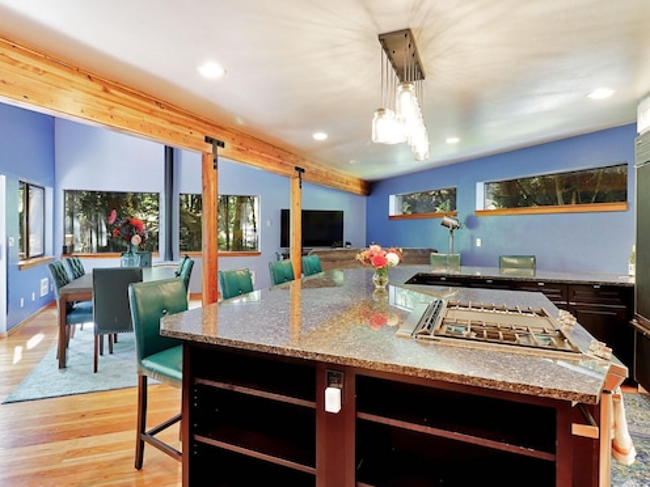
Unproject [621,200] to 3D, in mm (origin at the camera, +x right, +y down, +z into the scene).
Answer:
(3207, -471, 4259)

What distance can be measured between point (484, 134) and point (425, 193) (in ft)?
8.18

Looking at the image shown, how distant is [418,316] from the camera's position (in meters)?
1.82

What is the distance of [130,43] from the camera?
2.09 metres

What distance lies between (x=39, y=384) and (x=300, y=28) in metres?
3.38

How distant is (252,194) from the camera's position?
23.4ft

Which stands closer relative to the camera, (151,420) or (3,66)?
(3,66)

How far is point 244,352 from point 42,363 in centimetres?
311

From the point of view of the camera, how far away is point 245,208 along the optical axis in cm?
718

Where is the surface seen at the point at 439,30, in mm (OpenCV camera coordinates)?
(618, -1162, 2035)

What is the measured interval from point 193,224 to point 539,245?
5651 mm

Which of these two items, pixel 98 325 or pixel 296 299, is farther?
pixel 98 325

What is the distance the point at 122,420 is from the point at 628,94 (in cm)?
459

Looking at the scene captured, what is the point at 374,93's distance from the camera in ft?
9.89

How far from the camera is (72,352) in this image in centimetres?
371

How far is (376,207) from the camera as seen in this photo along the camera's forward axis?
7843mm

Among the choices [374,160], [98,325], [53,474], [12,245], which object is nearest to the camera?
[53,474]

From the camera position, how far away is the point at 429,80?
2.79 metres

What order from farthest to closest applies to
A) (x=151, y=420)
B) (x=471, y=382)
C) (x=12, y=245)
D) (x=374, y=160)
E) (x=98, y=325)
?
(x=374, y=160) > (x=12, y=245) > (x=98, y=325) > (x=151, y=420) > (x=471, y=382)

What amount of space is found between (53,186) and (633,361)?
25.9ft

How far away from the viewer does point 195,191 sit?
680 cm

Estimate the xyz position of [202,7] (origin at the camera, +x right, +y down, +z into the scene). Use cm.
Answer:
(-61, -117, 175)
